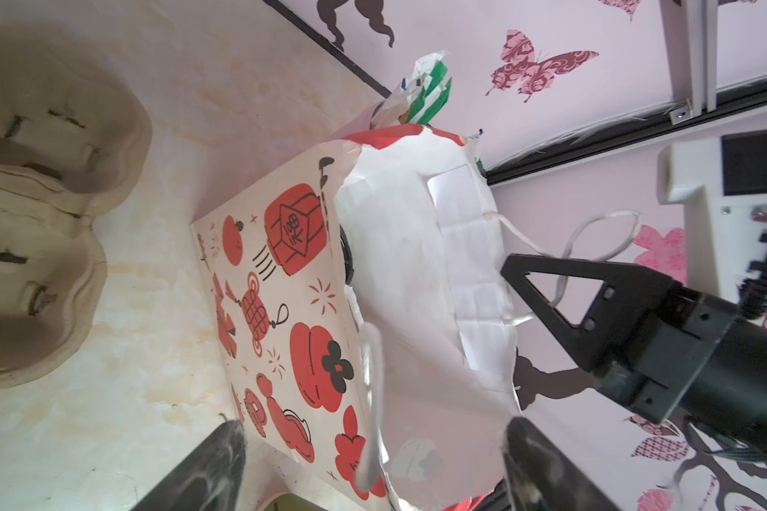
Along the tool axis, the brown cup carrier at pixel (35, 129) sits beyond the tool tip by 8in.
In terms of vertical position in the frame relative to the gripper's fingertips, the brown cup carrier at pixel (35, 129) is further up.
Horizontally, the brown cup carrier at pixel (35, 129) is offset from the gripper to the left.
